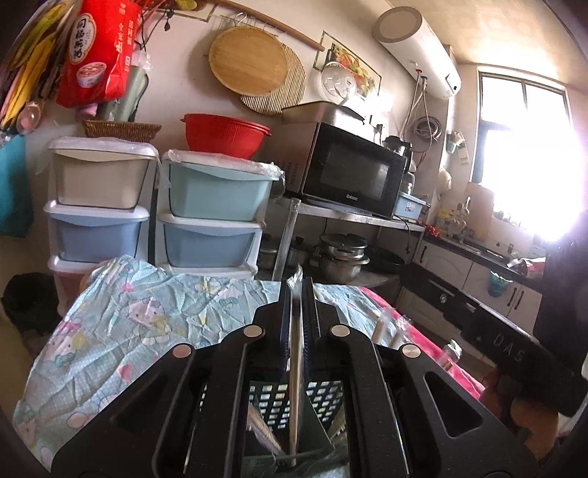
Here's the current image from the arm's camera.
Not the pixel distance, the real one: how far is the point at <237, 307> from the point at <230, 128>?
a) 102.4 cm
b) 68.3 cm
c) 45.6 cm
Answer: c
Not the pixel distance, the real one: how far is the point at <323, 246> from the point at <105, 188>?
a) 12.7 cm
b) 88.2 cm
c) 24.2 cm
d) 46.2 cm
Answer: b
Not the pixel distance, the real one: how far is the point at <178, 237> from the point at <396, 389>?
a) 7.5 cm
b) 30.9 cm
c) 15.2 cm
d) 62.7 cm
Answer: d
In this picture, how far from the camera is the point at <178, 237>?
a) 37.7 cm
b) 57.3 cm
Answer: b
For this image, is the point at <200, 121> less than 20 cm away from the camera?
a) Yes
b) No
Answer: b
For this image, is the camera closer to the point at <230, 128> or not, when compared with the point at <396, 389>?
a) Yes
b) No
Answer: b
